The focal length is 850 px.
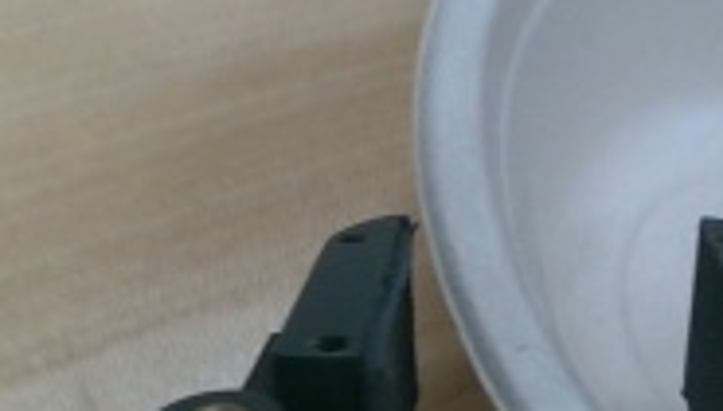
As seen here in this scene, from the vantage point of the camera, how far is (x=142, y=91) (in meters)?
0.150

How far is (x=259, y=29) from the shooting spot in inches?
6.27

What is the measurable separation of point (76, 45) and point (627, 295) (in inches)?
3.96

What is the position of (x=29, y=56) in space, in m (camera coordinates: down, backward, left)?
(-0.023, -0.152, 0.053)

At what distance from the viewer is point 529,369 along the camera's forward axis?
77 mm

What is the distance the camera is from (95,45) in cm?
15.5

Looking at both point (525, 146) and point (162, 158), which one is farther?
point (162, 158)

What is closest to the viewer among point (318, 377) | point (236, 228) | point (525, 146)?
point (318, 377)

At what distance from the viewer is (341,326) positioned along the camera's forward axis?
0.077m

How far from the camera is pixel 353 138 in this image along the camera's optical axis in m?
0.148

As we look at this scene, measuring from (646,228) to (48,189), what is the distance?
0.095 meters

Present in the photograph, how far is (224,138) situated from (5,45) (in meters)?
0.039

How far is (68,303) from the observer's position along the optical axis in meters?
0.129

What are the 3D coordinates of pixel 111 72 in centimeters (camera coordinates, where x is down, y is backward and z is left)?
(-2.1, -15.2, 4.0)

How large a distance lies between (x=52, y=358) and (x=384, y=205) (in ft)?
0.177

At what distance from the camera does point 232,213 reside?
0.139 m

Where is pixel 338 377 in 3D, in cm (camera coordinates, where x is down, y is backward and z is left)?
(1.5, -7.3, 0.2)

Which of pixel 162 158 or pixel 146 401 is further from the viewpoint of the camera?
pixel 162 158

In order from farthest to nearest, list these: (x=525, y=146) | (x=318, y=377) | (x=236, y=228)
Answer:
(x=236, y=228)
(x=525, y=146)
(x=318, y=377)

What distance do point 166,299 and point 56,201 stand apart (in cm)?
2.4

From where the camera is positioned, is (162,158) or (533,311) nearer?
(533,311)

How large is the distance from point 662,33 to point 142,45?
0.088 m

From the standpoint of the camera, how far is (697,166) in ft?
0.484
